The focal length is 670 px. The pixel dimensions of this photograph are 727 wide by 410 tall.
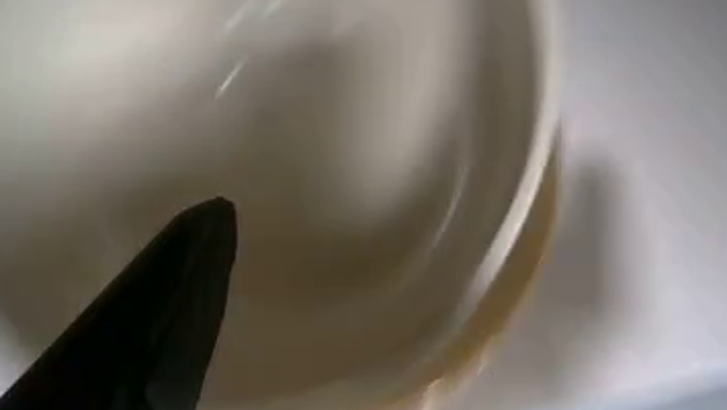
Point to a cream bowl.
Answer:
[240,138]

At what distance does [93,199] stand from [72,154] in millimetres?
11

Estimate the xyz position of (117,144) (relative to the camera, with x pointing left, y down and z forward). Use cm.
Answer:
(5.9, -1.5, 17.1)

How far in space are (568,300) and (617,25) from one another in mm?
83

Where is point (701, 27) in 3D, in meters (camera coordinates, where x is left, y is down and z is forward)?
(-0.097, -0.051, 0.184)

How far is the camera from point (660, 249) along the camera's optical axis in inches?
6.82

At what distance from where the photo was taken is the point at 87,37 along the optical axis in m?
0.163

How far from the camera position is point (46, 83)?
163mm

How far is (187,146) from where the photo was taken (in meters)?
0.175

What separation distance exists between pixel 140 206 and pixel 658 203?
136 millimetres

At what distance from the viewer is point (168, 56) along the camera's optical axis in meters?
0.171

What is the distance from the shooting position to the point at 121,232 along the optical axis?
0.559ft

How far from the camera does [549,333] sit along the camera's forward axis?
7.03 inches

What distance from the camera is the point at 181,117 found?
17.5 centimetres

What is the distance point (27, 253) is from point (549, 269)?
0.131m
